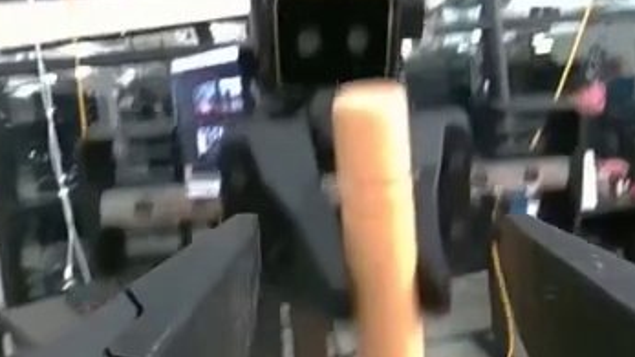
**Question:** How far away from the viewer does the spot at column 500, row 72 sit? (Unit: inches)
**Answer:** 149.5

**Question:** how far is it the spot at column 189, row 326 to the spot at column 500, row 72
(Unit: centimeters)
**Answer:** 398.3

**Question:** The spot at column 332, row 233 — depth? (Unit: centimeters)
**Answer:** 16.0

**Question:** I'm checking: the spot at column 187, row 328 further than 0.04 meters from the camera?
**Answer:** yes

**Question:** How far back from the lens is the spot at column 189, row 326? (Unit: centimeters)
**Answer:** 7.0

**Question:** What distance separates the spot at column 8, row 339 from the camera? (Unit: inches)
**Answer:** 27.5

